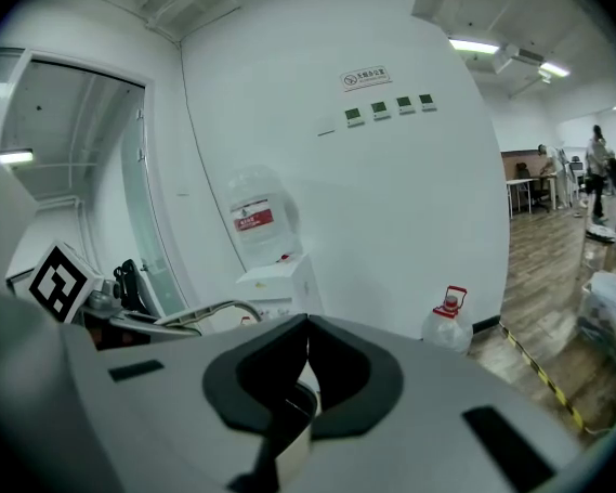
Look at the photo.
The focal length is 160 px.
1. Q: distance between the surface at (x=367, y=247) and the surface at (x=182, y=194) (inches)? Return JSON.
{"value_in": 43.3}
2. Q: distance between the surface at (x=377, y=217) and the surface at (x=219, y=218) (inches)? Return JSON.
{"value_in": 33.6}
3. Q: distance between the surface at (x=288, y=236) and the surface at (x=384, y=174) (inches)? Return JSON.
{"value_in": 19.7}
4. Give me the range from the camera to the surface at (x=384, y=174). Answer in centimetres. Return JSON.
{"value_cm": 63.0}
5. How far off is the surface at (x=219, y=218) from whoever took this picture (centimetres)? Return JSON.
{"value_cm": 88.6}
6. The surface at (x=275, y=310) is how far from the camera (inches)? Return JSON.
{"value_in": 26.6}
